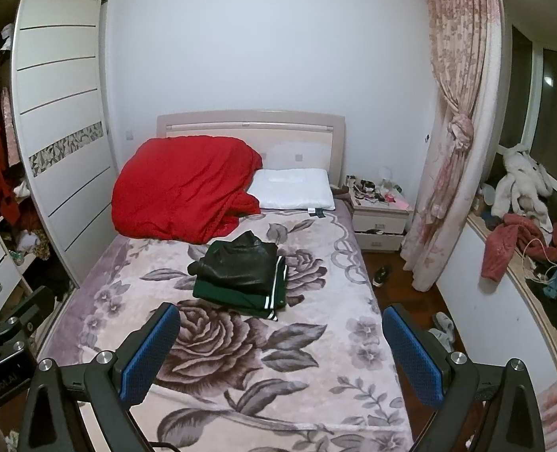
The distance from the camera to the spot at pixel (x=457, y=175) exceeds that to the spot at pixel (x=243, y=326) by 0.42m.
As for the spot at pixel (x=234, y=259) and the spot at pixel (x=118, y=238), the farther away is the spot at pixel (x=118, y=238).
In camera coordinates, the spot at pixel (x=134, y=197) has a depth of 1.37m.
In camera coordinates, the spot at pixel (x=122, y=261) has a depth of 1.17m.
